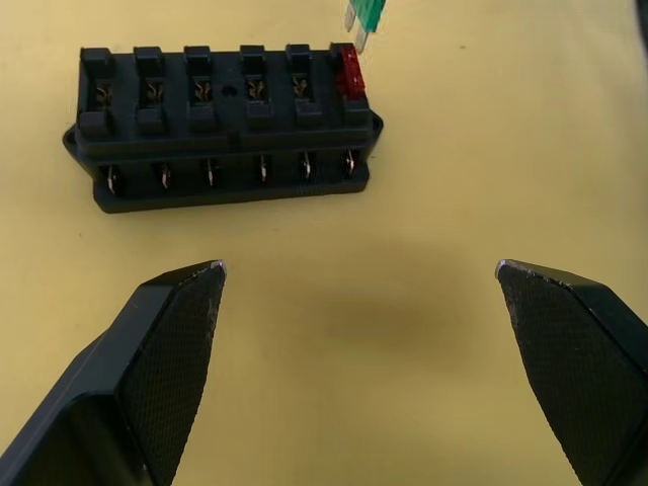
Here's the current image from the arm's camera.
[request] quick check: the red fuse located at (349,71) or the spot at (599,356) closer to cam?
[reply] It looks like the spot at (599,356) is nearer.
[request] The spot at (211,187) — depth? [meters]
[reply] Estimated at 0.141 m.
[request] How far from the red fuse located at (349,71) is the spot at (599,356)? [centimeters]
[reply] 11.2 cm or so.
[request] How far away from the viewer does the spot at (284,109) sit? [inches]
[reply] Maybe 5.3 in.
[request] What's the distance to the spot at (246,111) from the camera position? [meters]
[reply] Its depth is about 0.130 m.
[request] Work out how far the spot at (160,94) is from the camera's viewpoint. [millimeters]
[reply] The camera is 134 mm from the spot at (160,94).
